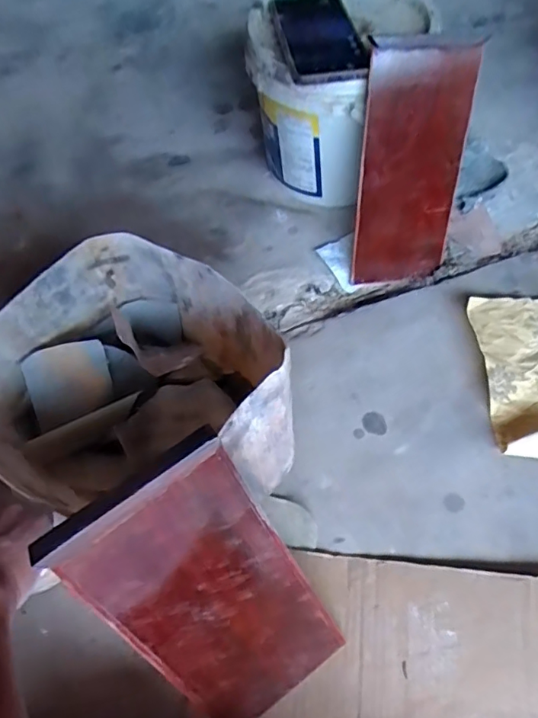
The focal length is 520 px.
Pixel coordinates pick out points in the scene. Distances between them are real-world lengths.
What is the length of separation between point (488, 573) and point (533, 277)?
337mm

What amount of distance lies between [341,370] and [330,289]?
0.114 meters

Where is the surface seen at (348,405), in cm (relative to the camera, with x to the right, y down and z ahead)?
(8.2, 4.8, 53.8)

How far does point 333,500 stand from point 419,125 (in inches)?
14.79

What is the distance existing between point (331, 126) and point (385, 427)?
12.34 inches

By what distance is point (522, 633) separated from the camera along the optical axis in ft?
1.418

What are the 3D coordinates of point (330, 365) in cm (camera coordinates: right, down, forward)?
(6.6, 0.7, 56.3)

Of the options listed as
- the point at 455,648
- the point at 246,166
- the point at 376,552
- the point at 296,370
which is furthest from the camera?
the point at 246,166

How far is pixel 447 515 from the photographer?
1.593 feet

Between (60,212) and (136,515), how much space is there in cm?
55.4

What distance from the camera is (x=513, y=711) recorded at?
1.354ft

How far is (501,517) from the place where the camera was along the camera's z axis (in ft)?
1.575

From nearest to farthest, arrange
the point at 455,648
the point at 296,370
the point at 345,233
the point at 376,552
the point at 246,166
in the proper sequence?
the point at 455,648
the point at 376,552
the point at 296,370
the point at 345,233
the point at 246,166

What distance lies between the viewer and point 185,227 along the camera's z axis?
0.661 meters

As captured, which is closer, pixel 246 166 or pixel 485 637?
pixel 485 637

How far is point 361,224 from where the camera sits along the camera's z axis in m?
0.574

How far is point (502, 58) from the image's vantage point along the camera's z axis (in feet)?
2.380

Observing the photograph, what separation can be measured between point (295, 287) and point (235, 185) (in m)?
0.174

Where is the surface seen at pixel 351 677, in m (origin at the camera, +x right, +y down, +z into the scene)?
(0.067, 0.260, 0.428)

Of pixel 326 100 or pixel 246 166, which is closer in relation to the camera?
pixel 326 100

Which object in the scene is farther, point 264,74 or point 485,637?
point 264,74

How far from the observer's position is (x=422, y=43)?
0.476 metres

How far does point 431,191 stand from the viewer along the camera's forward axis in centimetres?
56.4
